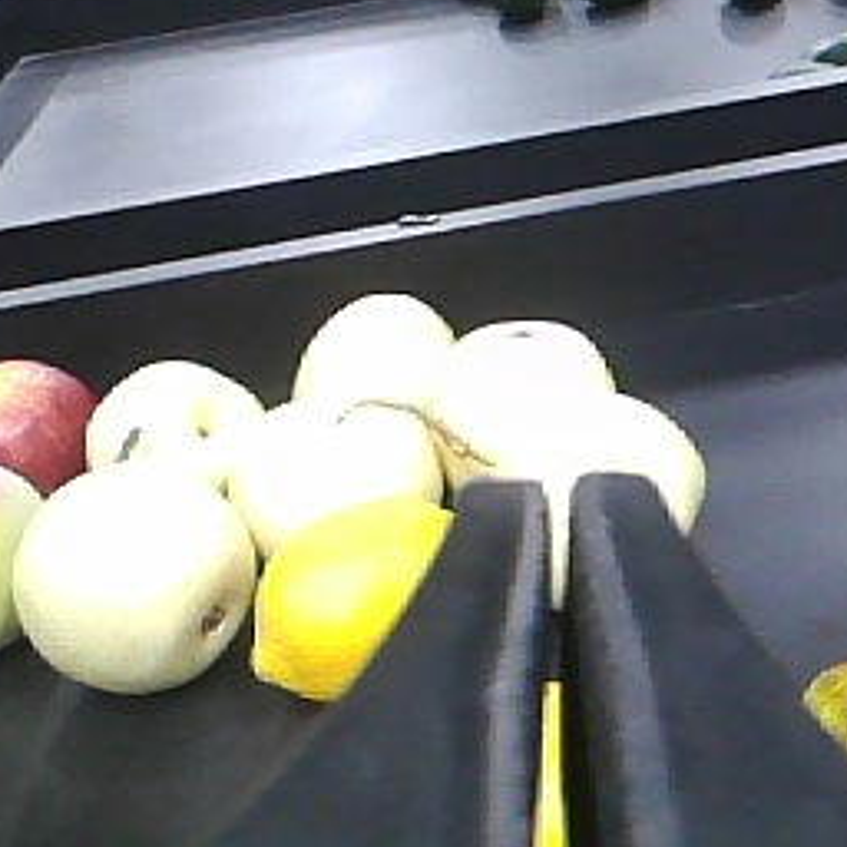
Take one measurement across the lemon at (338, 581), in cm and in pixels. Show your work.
True size ≈ 7.3 cm
Opposite edges: (278, 685), (385, 502)
Size in pixels = √((385 − 278)² + (685 − 502)²) = 212 px
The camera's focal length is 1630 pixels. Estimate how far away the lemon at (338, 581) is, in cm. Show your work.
Depth = focal length × true size ÷ size in pixels = 1630 × 7.3 ÷ 212 = 56.1 cm
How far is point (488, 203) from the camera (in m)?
0.941
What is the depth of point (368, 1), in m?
1.614
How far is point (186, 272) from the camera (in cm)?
83.0
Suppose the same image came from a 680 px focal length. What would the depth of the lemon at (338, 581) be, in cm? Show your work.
Depth = focal length × true size ÷ size in pixels = 680 × 7.3 ÷ 212 = 23.4 cm
